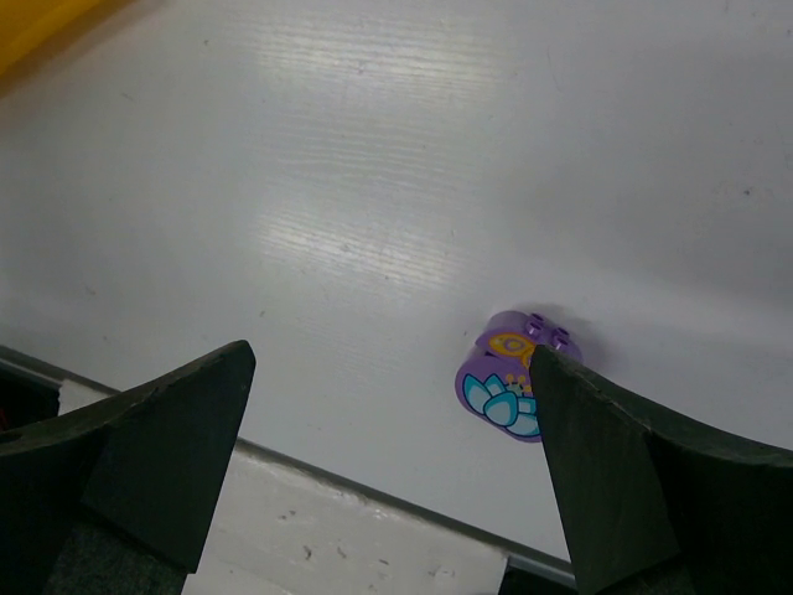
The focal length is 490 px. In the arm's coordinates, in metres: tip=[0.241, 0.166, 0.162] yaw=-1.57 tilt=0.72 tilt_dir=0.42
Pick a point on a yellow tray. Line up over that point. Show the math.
Yellow tray: pixel (29, 21)
Where the gripper would land: (486, 270)
Offset right in the image ≈ -0.285 m
Offset up in the image ≈ 0.151 m
Image right, in the arm's axes = (cos(yaw), sin(yaw)) = (cos(-1.57), sin(-1.57)) = (0.001, -1.000)
Image up, in the arm's axes = (-sin(yaw), cos(yaw)) = (1.000, 0.001)
Move = offset right × image right + offset up × image up = -0.285 × (0.001, -1.000) + 0.151 × (1.000, 0.001) = (0.151, 0.285) m
Goal = tip + move = (0.241, 0.166) + (0.151, 0.285) = (0.392, 0.451) m
Distance to move = √(0.151² + 0.285²) = 0.323 m
Lined up to begin with (within 0.02 m)? 0.323 ≥ 0.02, so no
